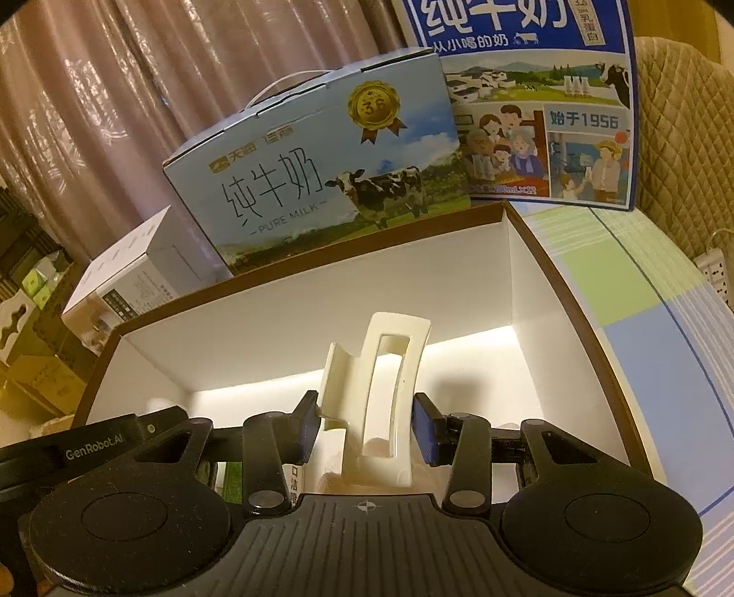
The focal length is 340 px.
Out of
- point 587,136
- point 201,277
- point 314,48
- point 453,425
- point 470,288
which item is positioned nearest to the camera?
point 453,425

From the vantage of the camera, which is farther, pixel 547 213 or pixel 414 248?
pixel 547 213

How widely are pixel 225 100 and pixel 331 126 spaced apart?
1.049 m

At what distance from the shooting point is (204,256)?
0.461 meters

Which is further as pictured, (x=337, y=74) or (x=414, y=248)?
(x=337, y=74)

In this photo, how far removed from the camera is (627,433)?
0.296ft

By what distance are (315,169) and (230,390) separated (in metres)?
0.231

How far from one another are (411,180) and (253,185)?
154 millimetres

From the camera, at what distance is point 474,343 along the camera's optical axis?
27.0 cm

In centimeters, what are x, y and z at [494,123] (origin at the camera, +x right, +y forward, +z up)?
(14.0, 31.3, 21.2)

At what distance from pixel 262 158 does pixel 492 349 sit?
0.849 ft

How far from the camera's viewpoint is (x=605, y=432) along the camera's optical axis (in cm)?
10.7

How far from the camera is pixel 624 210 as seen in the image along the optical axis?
305 millimetres

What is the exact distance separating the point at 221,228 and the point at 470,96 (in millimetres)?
297

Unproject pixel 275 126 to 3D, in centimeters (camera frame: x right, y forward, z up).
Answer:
(-7.9, 26.1, 16.8)

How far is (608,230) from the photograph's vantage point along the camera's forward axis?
11.71 inches

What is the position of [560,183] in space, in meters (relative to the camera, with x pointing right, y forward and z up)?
(0.224, 0.329, 0.154)

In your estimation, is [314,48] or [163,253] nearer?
[163,253]

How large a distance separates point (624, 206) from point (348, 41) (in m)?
1.018

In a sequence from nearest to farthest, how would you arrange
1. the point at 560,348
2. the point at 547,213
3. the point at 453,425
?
the point at 453,425 → the point at 560,348 → the point at 547,213

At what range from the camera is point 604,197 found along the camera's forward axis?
309 millimetres

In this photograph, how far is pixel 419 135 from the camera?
0.952 ft

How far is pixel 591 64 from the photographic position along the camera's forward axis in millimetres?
207
